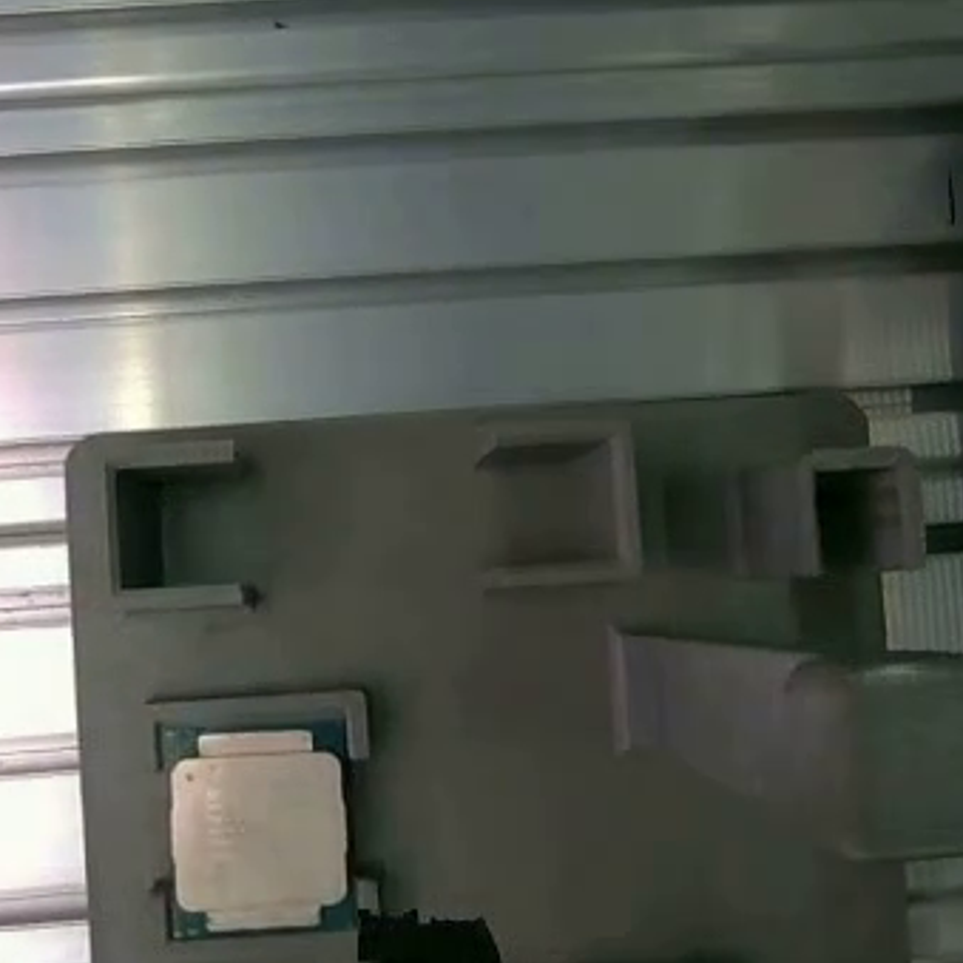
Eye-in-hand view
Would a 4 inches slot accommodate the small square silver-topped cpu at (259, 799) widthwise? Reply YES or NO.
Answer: YES.
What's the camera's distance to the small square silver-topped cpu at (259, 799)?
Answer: Approximately 11.0 inches.
